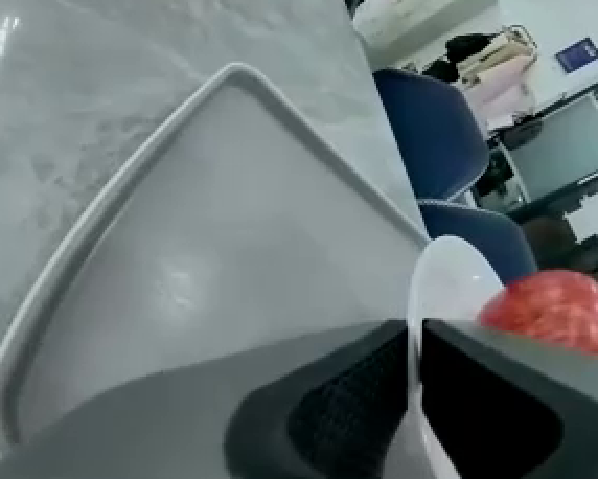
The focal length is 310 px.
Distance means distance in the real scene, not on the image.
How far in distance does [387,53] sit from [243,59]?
3.814 metres

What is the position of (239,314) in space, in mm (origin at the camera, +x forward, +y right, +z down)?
(186, -33, 41)

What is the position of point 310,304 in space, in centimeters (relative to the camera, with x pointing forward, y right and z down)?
(22.1, 0.7, 4.4)

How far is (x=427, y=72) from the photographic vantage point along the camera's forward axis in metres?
2.745

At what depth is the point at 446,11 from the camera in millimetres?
2711

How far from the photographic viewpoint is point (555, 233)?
8.554 feet

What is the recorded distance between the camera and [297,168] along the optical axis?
0.846 ft

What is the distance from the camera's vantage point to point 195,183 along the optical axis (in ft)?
0.632

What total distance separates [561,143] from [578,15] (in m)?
1.512

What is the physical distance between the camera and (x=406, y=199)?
0.416 meters

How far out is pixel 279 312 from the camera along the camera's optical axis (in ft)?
0.664

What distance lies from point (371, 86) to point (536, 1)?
384.1cm

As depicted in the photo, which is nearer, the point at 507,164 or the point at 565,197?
the point at 565,197

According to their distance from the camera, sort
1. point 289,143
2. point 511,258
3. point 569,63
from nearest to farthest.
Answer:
point 289,143
point 511,258
point 569,63

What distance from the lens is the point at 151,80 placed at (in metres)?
0.207

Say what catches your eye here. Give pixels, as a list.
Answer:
- apple (555, 312)
- thin plate (446, 279)

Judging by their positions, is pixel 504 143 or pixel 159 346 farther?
pixel 504 143

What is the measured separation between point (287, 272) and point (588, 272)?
3.608m
